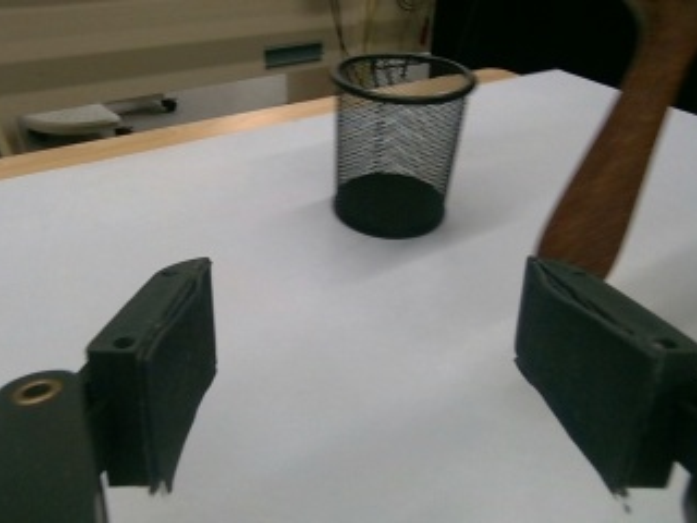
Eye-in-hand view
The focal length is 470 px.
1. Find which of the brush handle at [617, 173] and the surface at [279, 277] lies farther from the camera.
The surface at [279, 277]
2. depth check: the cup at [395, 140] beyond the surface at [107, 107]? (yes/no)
No
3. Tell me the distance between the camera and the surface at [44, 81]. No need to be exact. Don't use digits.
One hundred twenty centimetres
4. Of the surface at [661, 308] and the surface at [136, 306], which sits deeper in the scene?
The surface at [661, 308]
